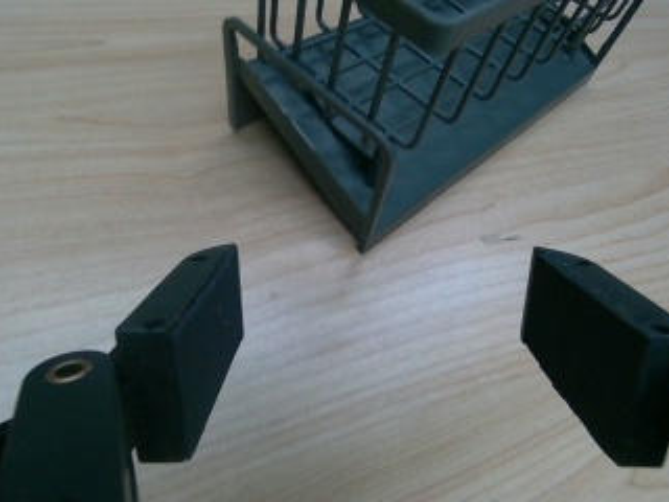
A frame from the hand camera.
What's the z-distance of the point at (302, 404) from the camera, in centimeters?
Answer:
16.1cm.
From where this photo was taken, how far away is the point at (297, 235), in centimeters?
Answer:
19.8cm.
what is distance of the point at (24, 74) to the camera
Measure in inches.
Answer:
8.8in.
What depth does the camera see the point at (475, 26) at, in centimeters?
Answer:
12.5cm.
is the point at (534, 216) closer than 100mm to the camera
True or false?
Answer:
False.
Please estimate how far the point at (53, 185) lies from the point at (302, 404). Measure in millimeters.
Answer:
138mm.
